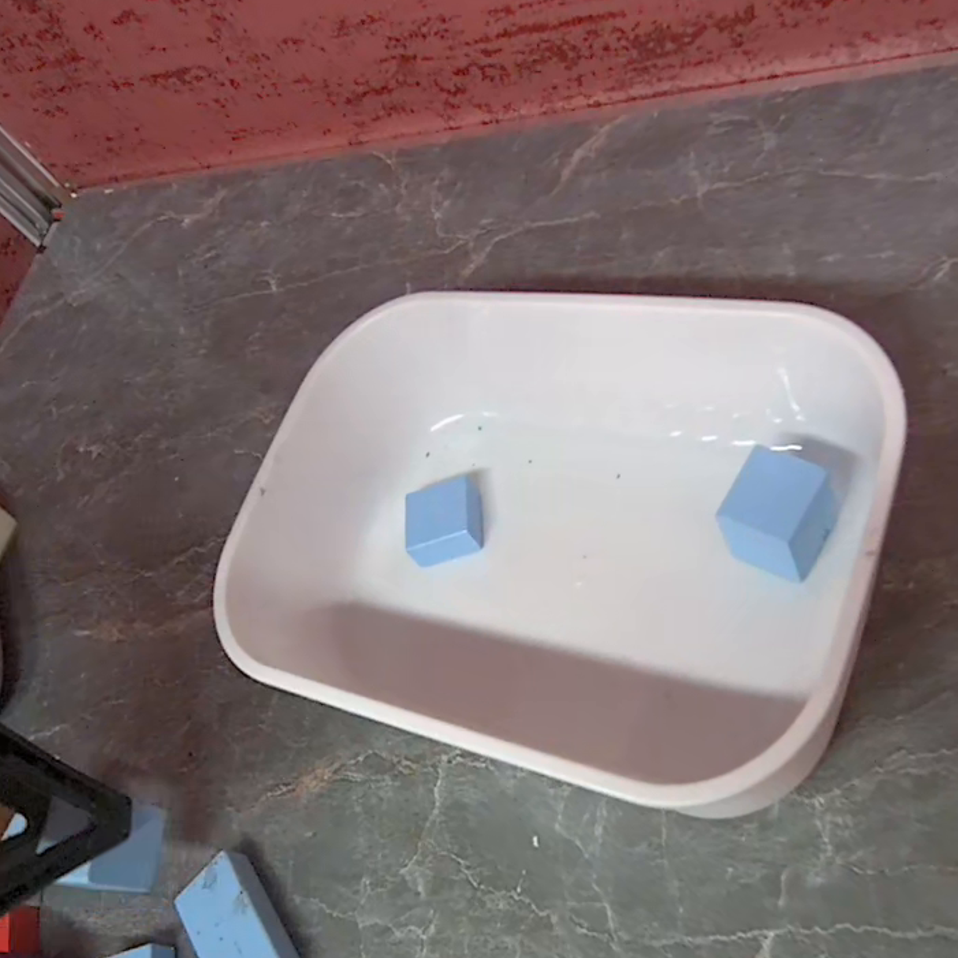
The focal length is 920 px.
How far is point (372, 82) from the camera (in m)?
0.54
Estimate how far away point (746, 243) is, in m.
0.41
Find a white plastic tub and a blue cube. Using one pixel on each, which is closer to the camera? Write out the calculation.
White plastic tub: pixel (599, 652), depth ≈ 35.5 cm
Blue cube: pixel (782, 504), depth ≈ 31.7 cm
Depths: 31.7 < 35.5
Closer to the camera: blue cube
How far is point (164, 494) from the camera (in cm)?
50.1
